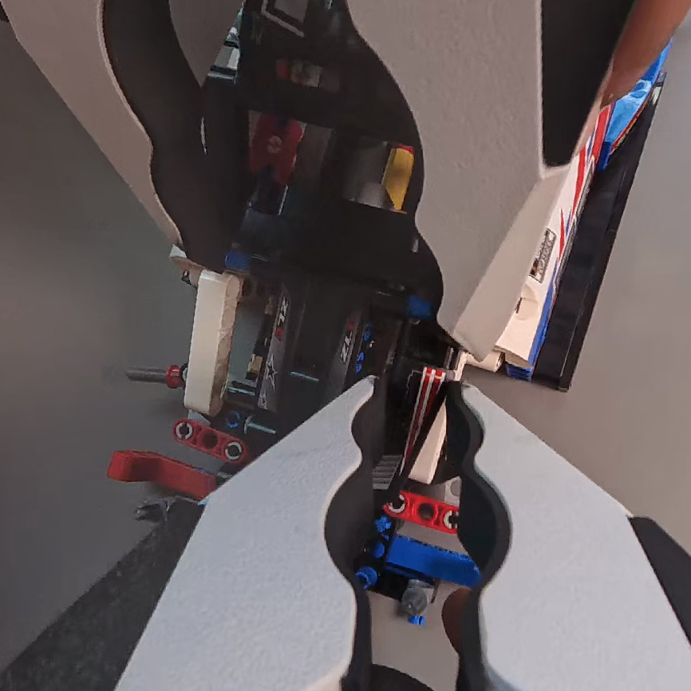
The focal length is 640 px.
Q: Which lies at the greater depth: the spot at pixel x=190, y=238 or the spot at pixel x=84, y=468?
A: The spot at pixel x=84, y=468.
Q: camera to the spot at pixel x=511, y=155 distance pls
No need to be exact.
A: 9 cm.
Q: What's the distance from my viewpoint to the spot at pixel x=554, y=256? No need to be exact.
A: 16 cm.
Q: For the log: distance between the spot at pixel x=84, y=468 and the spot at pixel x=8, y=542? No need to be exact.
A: 4 cm.
